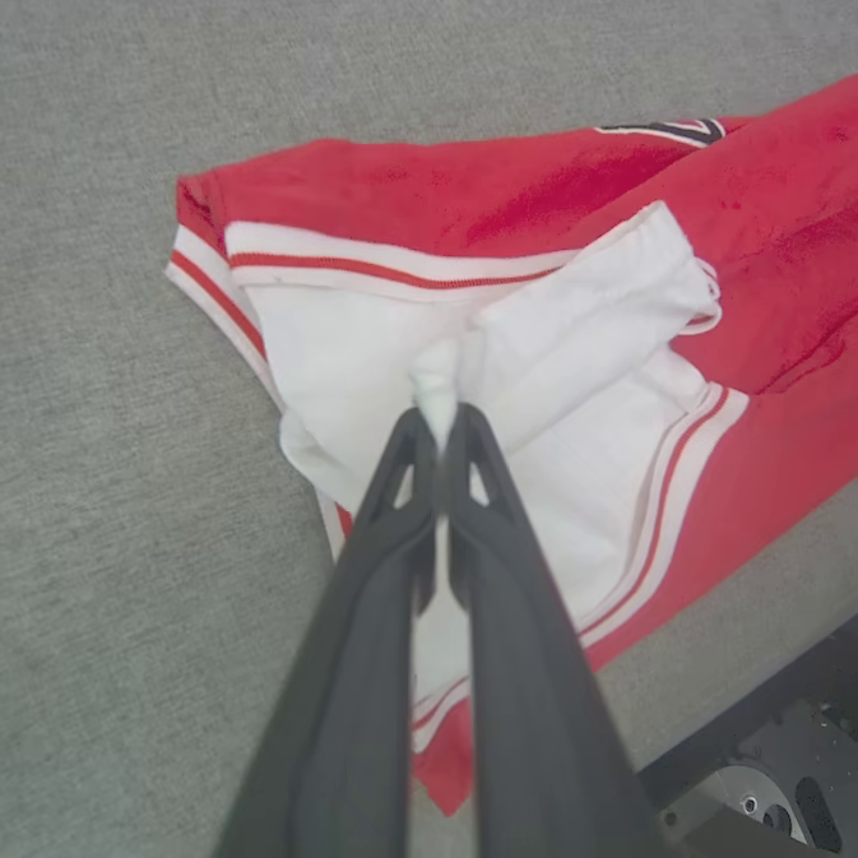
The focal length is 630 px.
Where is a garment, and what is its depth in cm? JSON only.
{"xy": [585, 267], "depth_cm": 17.6}
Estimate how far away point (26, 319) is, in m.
0.175
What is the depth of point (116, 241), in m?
0.187
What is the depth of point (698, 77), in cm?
27.7
